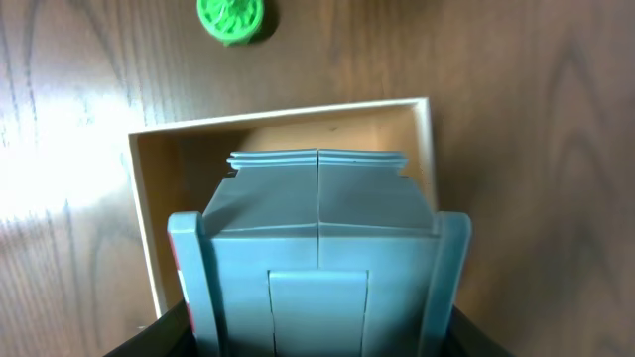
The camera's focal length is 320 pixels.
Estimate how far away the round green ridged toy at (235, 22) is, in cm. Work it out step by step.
Real size ~ 4.7 cm
Edge pixels: (201, 22), (262, 22)
Apparent size = 262 - 201 = 61 px
Distance = focal length * real size / apparent size = 320 * 4.7 / 61 = 24.7 cm
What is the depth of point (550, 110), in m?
0.33
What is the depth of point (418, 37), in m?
0.30
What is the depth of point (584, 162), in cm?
34.1
